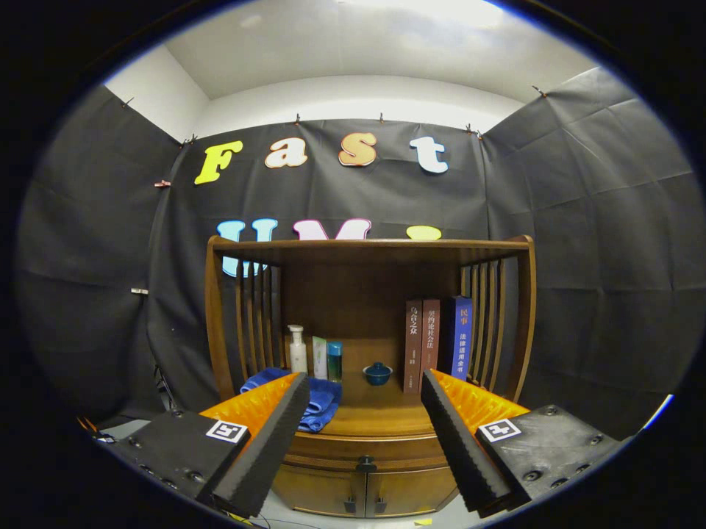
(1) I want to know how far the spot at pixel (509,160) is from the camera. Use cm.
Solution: 98.1 cm.
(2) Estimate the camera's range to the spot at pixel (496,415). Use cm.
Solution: 6.8 cm.
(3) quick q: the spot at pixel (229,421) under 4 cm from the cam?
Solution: No.
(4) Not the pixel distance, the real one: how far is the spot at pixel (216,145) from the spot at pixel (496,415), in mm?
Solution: 1673 mm.
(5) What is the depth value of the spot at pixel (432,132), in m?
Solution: 1.159 m.
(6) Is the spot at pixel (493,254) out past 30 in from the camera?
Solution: No.
